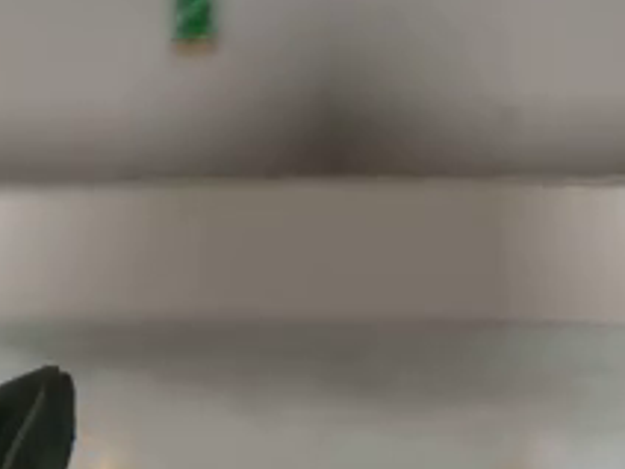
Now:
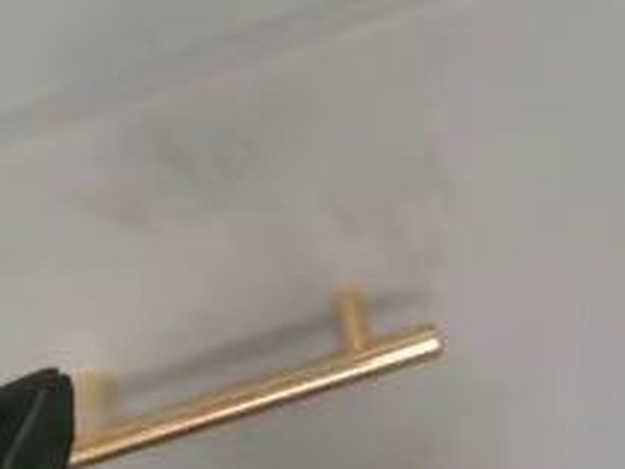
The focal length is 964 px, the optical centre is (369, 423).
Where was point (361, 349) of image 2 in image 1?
moved
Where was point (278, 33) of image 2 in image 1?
out of view
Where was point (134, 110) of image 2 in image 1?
out of view
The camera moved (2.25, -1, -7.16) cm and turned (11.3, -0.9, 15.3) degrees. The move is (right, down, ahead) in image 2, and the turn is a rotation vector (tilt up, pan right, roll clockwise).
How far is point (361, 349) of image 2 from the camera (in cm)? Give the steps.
Match in image 1: it moved, so can't triangulate
Depth: about 33.1 cm
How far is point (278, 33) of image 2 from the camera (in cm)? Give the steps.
Match in image 1: out of view, so can't triangulate
Depth: about 21.5 cm
